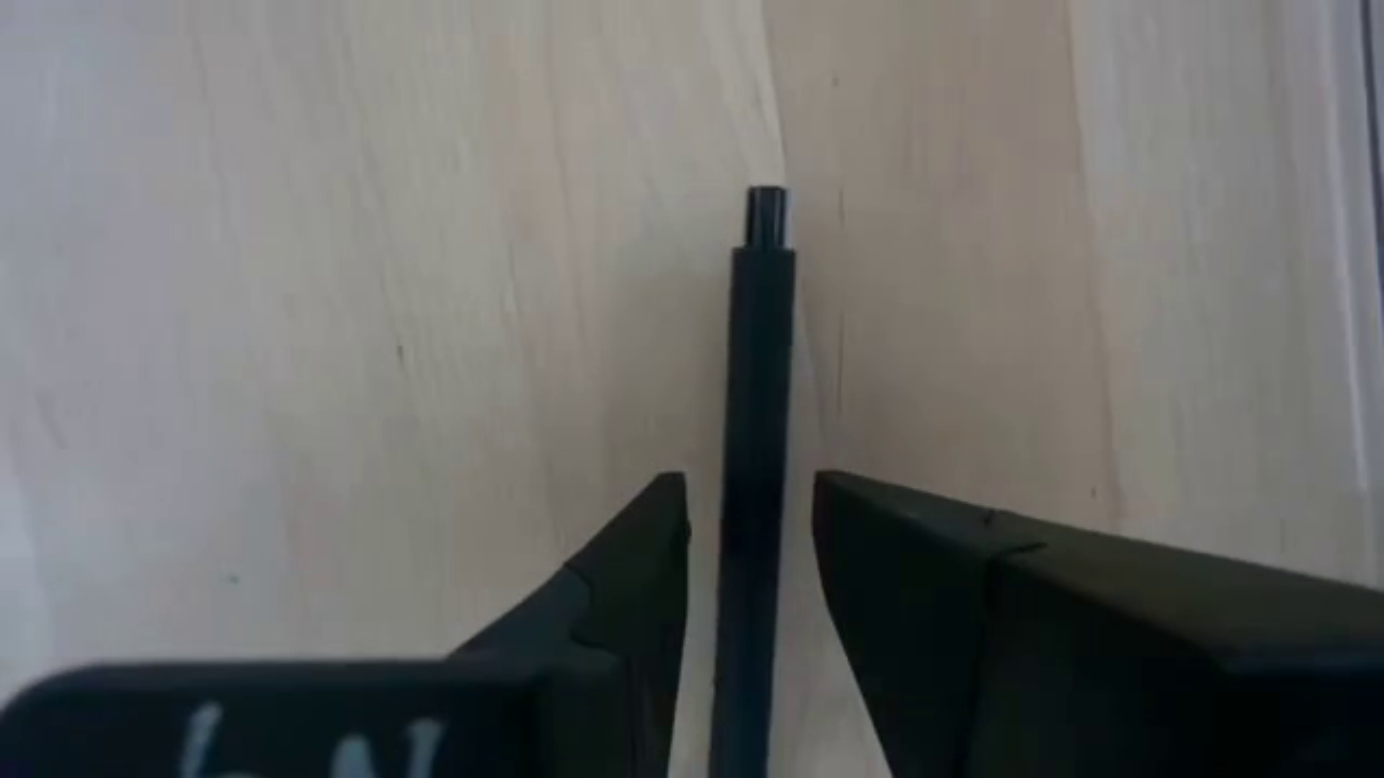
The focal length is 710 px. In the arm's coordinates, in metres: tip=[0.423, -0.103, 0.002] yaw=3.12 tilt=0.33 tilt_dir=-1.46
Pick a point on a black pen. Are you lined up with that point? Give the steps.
Black pen: at (755, 452)
Where the gripper would land: (752, 497)
Offset right in the picture ≈ 0.001 m
Offset up in the picture ≈ 0.008 m
Picture right, in the arm's axes = (cos(yaw), sin(yaw)) = (cos(3.12), sin(3.12)) = (-1.000, 0.022)
Picture up, in the arm's axes = (-sin(yaw), cos(yaw)) = (-0.022, -1.000)
Move = offset right × picture right + offset up × picture up = 0.001 × (-1.000, 0.022) + 0.008 × (-0.022, -1.000) = (-0.001, -0.008) m
New position = tip + move = (0.423, -0.103) + (-0.001, -0.008) = (0.422, -0.111) m
Length of the move = √((-0.001)² + (-0.008)²) = 0.008 m
Lined up (within 0.02 m)? 0.008 < 0.02, so yes
